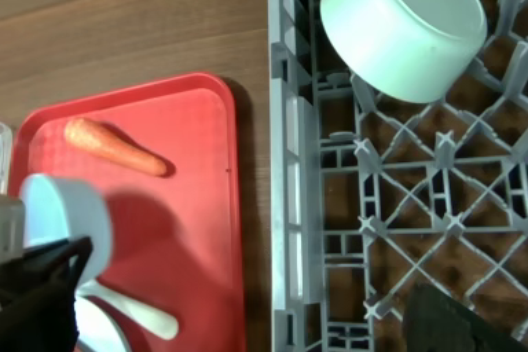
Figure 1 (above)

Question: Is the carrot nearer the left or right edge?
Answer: left

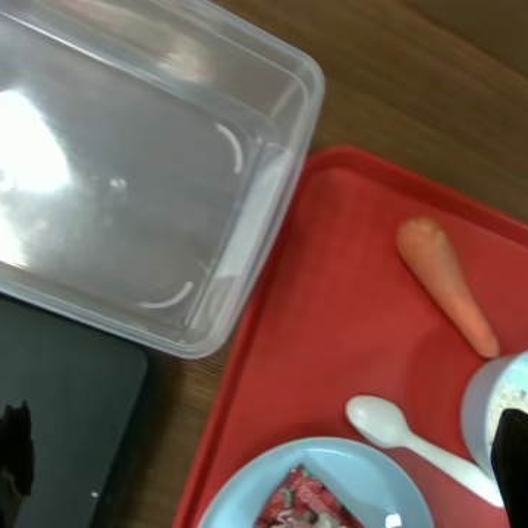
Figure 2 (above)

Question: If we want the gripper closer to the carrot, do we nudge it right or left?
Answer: right

